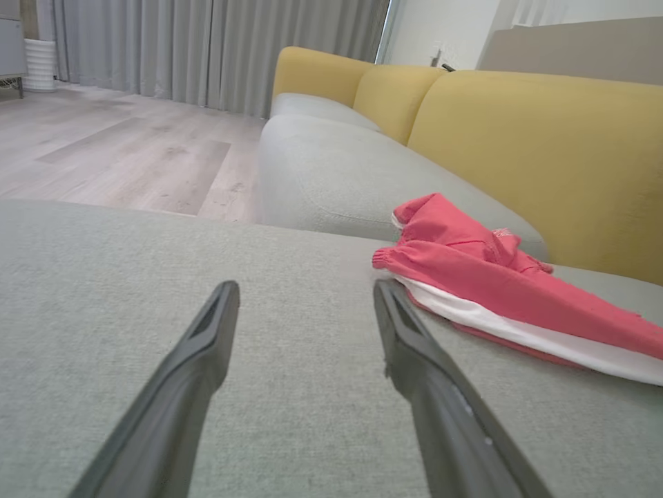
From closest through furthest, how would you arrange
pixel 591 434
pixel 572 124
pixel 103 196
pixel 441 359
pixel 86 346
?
pixel 441 359, pixel 86 346, pixel 591 434, pixel 572 124, pixel 103 196

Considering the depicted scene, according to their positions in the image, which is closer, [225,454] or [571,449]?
[225,454]

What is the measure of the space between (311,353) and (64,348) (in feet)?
0.474

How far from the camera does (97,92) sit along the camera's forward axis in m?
2.870

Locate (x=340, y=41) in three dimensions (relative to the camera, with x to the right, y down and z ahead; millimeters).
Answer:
(78, -2001, 3315)

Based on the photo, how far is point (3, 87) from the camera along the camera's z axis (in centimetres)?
223.4

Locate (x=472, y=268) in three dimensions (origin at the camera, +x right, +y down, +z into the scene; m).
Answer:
(0.112, 0.015, 0.278)

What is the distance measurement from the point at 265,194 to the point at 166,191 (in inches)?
22.47

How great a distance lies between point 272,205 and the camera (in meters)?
0.853

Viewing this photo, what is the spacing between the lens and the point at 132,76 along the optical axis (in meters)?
3.102

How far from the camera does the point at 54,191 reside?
1100 millimetres

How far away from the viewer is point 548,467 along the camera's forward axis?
0.601ft

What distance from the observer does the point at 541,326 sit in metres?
0.266

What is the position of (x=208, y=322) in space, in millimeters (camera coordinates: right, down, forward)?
(-33, 19, 86)

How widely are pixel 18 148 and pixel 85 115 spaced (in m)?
0.865

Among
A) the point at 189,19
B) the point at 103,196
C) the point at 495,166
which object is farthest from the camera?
the point at 189,19

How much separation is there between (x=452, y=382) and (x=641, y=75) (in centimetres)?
132.4

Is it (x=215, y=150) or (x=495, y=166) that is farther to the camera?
(x=215, y=150)

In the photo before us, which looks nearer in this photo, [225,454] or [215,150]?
[225,454]

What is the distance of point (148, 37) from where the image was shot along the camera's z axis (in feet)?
9.823

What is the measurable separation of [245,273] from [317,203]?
36.6cm

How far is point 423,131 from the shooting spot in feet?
4.998

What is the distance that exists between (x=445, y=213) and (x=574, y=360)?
0.561ft
